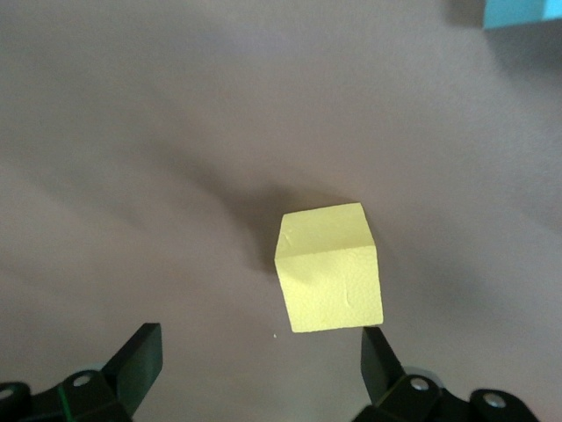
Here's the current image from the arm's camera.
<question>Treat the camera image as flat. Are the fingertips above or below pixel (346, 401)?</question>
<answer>Above</answer>
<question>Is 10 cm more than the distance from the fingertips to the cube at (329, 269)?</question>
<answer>Yes</answer>
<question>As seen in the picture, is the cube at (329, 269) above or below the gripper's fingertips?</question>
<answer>Above</answer>
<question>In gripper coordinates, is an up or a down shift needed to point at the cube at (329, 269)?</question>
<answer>Up</answer>
